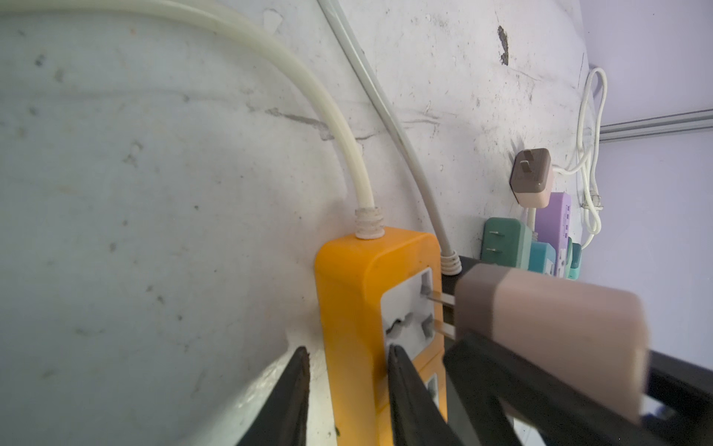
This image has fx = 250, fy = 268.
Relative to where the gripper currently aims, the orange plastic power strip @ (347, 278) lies 0.0 inches to the left and 1.1 inches up.
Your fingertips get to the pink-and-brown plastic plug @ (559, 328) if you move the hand 2.2 inches to the right, 1.3 inches up and 0.6 inches back.
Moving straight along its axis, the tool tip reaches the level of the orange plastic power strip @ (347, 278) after 0.4 inches.
